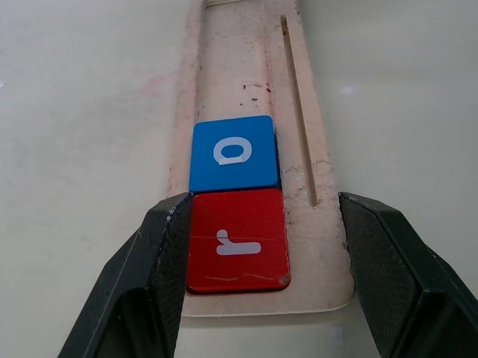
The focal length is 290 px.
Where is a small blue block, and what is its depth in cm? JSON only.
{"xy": [233, 156], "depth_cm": 11.1}
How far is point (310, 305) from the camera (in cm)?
8.2
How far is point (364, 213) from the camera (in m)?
0.09
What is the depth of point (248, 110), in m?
0.14
